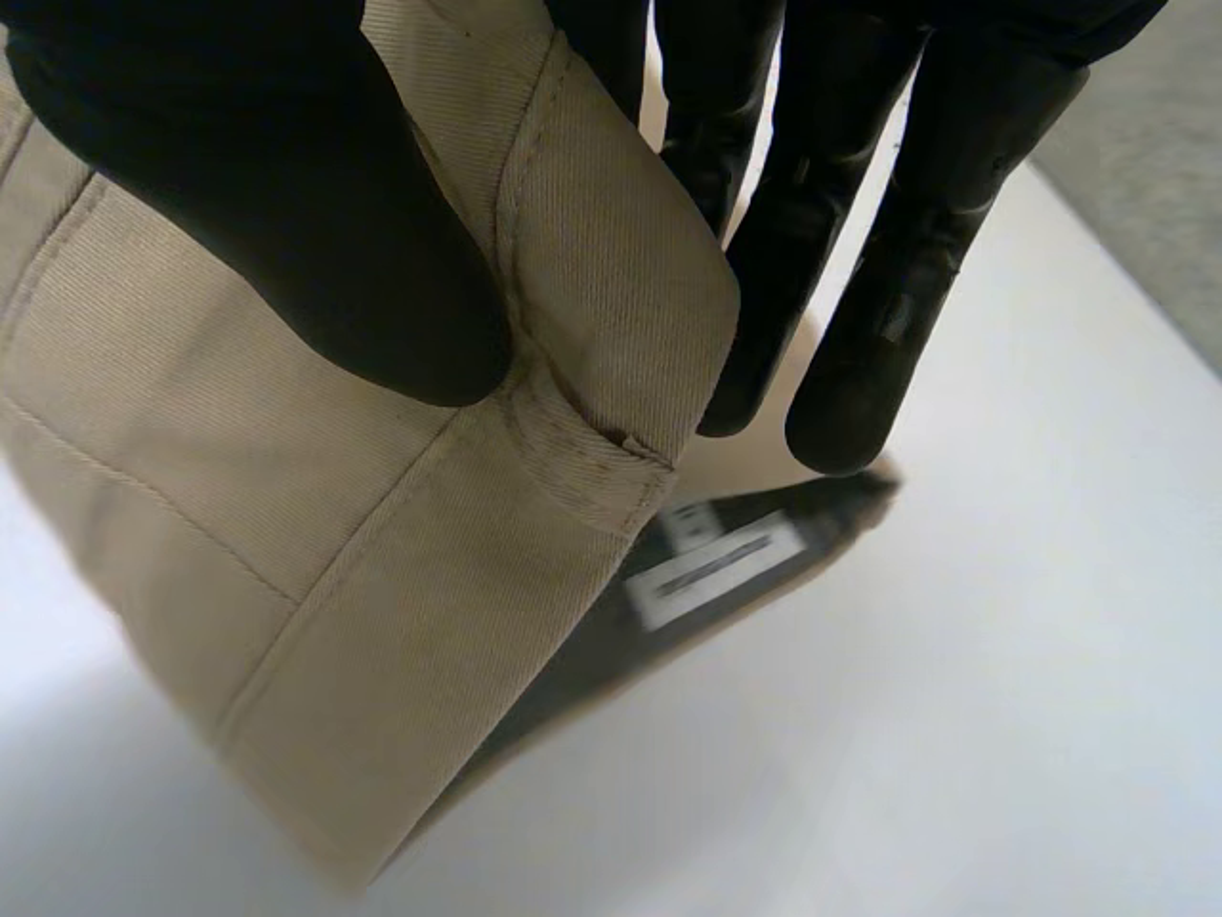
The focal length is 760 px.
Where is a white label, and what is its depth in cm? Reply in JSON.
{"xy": [701, 574], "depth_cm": 24.6}
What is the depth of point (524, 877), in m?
0.178
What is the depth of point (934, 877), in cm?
22.7
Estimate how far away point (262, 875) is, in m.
0.156
